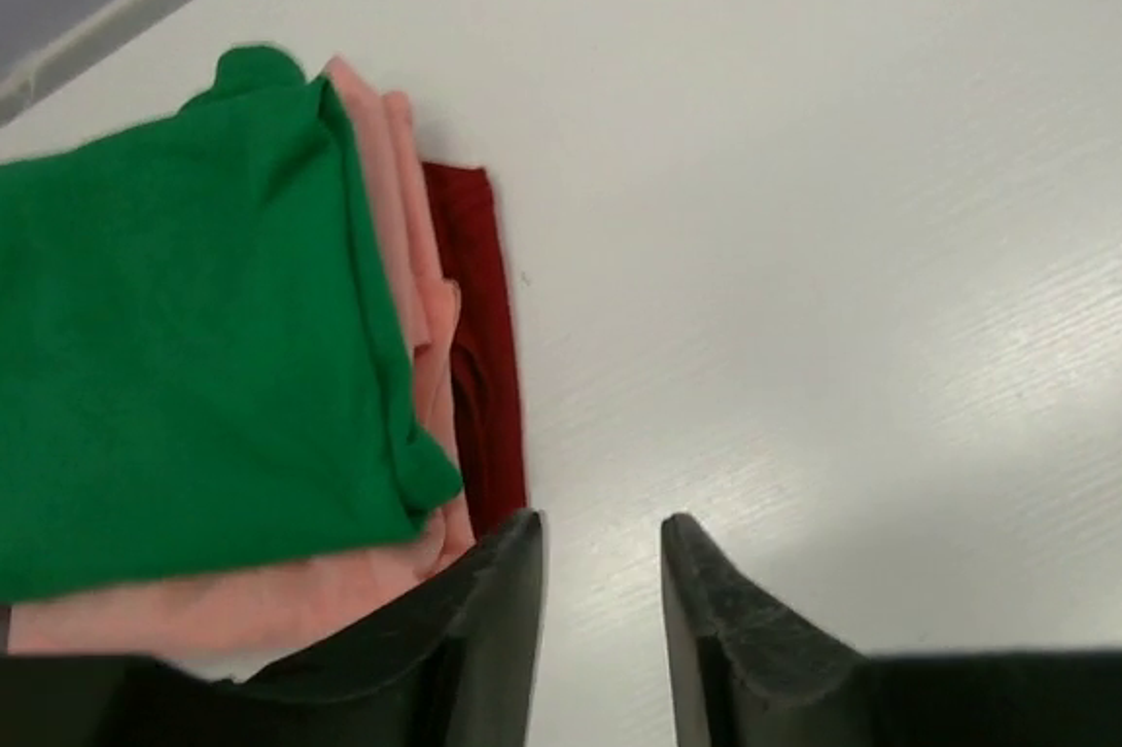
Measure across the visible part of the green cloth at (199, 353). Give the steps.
Physical size ≈ 18.3 cm
Endpoints: (162, 118), (234, 566)
Size in pixels = √((234 - 162)² + (566 - 118)²) = 454 px
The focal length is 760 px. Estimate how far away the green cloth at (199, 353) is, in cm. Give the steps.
Distance = focal length × physical size / size in pixels = 760 × 18.3 / 454 = 30.6 cm
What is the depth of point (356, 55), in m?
0.39
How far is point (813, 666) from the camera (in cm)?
8.4
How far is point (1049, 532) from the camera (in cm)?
28.6
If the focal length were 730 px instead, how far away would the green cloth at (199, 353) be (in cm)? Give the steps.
Distance = focal length × physical size / size in pixels = 730 × 18.3 / 454 = 29.4 cm
